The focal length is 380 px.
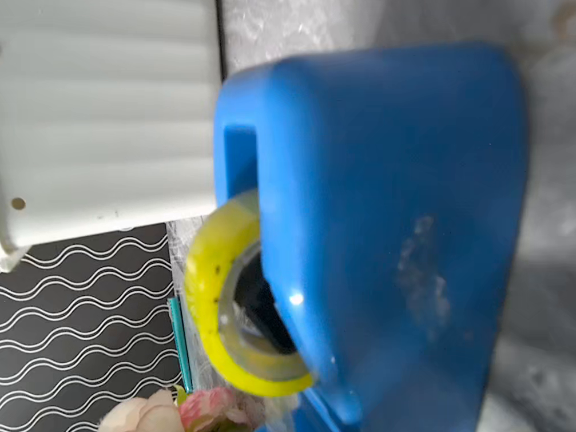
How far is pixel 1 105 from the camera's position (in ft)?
0.610

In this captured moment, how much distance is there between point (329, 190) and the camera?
0.062 metres

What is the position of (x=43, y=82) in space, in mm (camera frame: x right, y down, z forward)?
(-119, -60, 193)

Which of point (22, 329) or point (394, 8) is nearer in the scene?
point (394, 8)

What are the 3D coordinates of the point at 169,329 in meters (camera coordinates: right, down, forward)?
(-0.224, 0.200, 0.714)

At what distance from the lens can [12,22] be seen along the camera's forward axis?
0.185 meters

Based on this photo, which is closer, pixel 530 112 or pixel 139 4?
pixel 530 112

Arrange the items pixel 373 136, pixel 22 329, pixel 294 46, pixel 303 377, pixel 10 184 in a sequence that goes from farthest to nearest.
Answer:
pixel 22 329
pixel 10 184
pixel 294 46
pixel 303 377
pixel 373 136

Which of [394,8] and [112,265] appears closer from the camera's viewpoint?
[394,8]

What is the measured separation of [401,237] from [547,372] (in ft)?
0.133

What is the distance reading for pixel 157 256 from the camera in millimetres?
692

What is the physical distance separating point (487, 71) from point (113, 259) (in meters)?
0.686

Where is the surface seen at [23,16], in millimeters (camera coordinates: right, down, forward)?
(-123, -86, 187)

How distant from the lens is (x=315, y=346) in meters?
0.070

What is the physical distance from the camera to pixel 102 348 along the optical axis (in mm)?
667

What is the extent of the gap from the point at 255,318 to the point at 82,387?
2.383 ft

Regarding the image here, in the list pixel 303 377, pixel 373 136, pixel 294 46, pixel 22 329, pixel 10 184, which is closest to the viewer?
pixel 373 136

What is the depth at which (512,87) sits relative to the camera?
72 millimetres

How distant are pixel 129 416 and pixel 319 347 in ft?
0.788

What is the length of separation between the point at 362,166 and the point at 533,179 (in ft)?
0.120

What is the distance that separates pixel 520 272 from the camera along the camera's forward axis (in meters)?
0.077

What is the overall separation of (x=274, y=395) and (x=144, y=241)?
645 mm

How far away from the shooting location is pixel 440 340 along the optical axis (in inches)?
3.05
